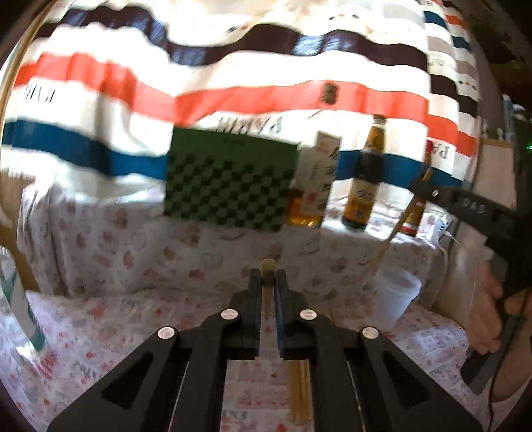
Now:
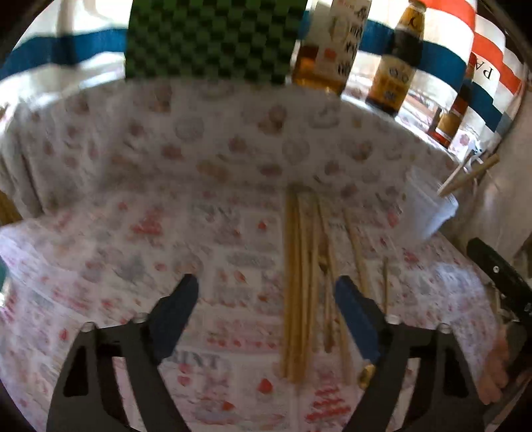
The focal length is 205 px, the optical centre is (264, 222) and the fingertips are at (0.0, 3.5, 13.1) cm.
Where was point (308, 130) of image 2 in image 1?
[298, 257]
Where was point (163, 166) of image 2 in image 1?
[189, 283]
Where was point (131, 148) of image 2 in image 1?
[163, 266]
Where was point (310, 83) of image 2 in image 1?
[298, 223]
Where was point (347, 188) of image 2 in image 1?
[330, 293]
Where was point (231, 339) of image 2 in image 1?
[255, 401]
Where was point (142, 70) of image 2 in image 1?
[178, 212]
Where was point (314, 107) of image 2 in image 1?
[301, 241]
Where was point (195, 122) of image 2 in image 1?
[216, 256]
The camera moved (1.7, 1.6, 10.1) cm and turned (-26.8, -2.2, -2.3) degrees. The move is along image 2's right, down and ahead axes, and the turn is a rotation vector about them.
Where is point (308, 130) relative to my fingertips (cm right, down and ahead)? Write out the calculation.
In image 1: (298, 257)
Lens distortion: too large to triangulate
Depth by eye ≈ 22.7 cm
Right of the camera ≈ 5.3 cm
Down from the camera ≈ -11.2 cm
Offset = (right, down, depth) − fingertips = (5.3, -11.2, 22.7) − (0.0, 3.5, 13.1) = (5.3, -14.7, 9.6) cm
Is that point where the fingertips would close? no
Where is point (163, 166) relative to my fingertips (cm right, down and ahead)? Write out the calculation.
In image 1: (189, 283)
Lens distortion: too large to triangulate
Depth by eye ≈ 24.1 cm
Right of the camera ≈ -13.5 cm
Down from the camera ≈ -7.4 cm
Offset = (right, down, depth) − fingertips = (-13.5, -7.4, 24.1) − (0.0, 3.5, 13.1) = (-13.5, -10.9, 11.0) cm
Is that point where the fingertips would close? no
